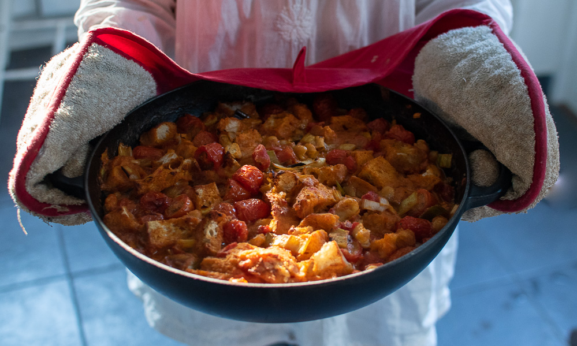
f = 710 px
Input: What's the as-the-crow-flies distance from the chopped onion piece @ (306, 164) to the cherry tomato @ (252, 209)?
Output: ~8.1 centimetres.
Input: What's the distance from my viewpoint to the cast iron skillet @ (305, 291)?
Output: ~46.8 centimetres.
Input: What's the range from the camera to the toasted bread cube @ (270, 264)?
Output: ~50.2 centimetres.
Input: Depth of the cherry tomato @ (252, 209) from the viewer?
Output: ~55.6 centimetres.
